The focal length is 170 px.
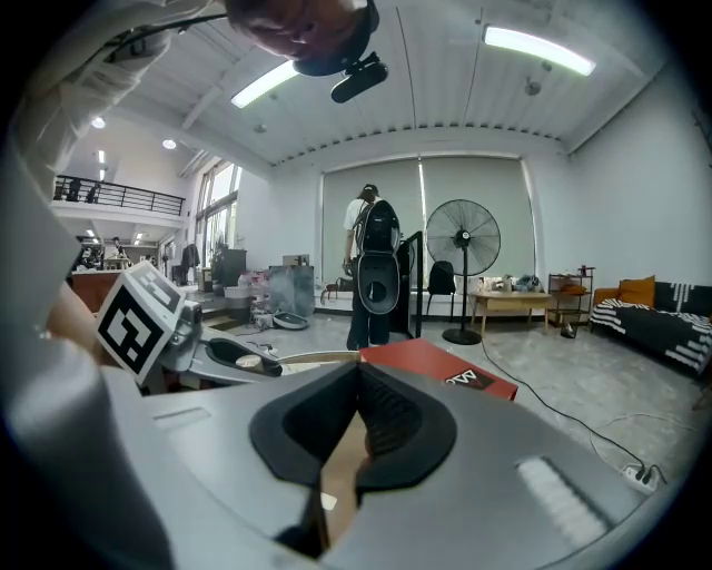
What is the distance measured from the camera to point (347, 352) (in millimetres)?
510

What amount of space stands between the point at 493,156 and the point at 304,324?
3.691 metres

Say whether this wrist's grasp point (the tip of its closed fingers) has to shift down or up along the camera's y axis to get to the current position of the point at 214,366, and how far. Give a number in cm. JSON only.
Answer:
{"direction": "down", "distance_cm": 2.0}

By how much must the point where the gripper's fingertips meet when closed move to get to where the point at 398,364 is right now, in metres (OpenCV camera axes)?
(0.081, 0.102, 0.185)

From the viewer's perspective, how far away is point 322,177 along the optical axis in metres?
2.751

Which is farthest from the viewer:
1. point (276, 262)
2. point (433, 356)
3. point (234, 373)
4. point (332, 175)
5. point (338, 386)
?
point (276, 262)

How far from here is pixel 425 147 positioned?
2050 millimetres

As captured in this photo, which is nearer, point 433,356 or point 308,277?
point 433,356

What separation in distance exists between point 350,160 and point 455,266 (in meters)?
2.296

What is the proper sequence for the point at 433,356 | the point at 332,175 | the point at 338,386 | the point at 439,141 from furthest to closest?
1. the point at 332,175
2. the point at 439,141
3. the point at 433,356
4. the point at 338,386

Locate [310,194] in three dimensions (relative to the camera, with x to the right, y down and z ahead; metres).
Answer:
(-0.845, -1.536, 2.716)

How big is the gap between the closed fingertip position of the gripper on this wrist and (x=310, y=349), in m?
1.548

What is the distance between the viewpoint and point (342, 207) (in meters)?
2.708

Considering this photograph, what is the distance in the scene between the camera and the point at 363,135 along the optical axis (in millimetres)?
2191

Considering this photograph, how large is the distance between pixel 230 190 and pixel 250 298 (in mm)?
4199

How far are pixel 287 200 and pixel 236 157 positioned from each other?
1220 mm

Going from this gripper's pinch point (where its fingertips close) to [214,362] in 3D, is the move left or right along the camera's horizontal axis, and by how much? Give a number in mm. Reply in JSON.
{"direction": "left", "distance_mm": 121}

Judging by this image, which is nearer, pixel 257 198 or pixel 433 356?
pixel 433 356

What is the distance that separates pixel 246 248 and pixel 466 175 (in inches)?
174.30

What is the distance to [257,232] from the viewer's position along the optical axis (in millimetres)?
3181

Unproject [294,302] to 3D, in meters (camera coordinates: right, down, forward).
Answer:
(-0.917, 0.294, 2.292)

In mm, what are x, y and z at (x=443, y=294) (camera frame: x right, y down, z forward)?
(1130, 173, 2121)

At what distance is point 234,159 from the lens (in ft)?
6.937

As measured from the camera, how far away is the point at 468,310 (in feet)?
6.651

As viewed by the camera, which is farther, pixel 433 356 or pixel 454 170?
pixel 454 170

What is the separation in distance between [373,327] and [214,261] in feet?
10.900

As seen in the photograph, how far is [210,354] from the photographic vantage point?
12.0cm
